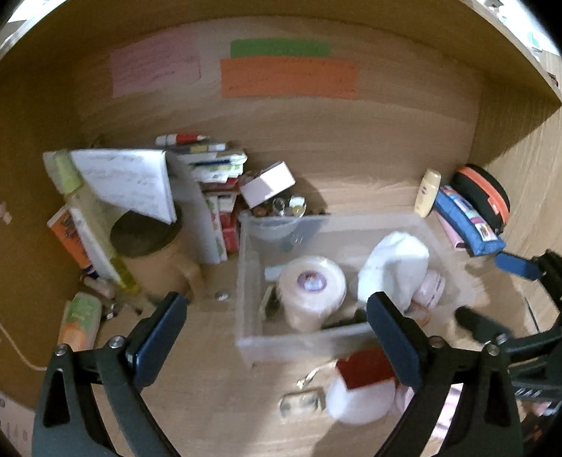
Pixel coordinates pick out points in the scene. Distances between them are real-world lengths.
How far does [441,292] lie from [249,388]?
0.764 feet

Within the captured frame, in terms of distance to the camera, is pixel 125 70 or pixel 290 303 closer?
pixel 290 303

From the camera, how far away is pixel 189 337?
0.750ft

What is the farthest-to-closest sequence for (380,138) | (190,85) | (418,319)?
1. (380,138)
2. (190,85)
3. (418,319)

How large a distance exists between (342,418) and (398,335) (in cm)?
15.5

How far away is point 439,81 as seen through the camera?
0.28m

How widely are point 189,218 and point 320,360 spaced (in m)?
0.23

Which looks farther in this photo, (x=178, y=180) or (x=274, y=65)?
(x=274, y=65)

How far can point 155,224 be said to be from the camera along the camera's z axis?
0.700ft

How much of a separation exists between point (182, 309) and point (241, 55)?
318mm

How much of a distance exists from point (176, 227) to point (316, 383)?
217 mm

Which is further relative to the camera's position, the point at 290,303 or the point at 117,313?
the point at 117,313

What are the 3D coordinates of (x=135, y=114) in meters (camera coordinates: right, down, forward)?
(-0.225, -0.178, 0.267)

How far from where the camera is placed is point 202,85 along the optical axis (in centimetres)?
26.7

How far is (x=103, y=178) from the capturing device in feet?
0.55

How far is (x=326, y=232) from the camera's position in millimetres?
307

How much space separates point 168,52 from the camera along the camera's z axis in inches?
8.72

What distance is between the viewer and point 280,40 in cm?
23.9

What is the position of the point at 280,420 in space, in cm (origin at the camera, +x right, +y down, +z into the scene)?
(0.1, 18.3, 16.0)

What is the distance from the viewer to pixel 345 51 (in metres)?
0.25

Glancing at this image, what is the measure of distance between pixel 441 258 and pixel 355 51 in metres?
0.32

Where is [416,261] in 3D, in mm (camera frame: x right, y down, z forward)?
(142, 34, 207)

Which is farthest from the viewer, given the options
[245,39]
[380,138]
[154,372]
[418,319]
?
[380,138]
